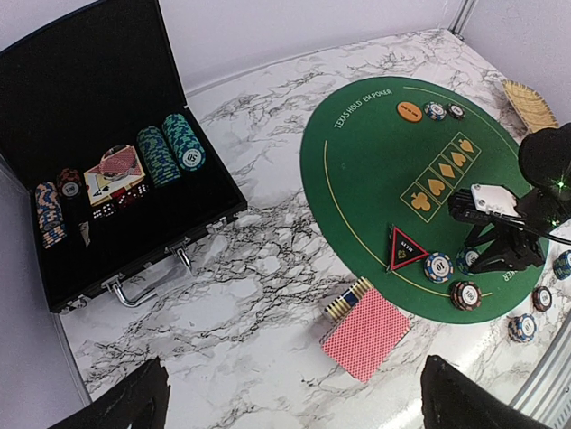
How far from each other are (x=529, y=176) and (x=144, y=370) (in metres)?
0.324

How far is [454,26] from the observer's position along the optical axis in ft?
2.446

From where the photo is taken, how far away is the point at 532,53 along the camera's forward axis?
22.82 inches

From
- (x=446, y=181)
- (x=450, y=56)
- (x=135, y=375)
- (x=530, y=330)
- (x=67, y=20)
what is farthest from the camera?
(x=450, y=56)

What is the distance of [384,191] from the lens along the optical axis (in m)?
0.427

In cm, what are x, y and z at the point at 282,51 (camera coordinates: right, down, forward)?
(-0.6, -33.2, 55.9)

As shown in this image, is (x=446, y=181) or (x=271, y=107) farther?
(x=271, y=107)

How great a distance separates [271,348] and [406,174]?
1.041 ft

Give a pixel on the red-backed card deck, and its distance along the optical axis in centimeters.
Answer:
(364, 332), 30.4 centimeters

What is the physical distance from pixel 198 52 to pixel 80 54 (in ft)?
0.717

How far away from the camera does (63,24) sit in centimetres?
26.3

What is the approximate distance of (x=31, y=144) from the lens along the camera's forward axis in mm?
326

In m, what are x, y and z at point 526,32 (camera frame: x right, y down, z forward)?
(0.673, -0.519, 0.562)

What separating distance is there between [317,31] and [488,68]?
498mm

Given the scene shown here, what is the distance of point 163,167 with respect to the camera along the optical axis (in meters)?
0.380

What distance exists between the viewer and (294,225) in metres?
0.398

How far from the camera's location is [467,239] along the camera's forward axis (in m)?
0.378

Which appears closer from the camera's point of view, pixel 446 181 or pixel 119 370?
pixel 119 370
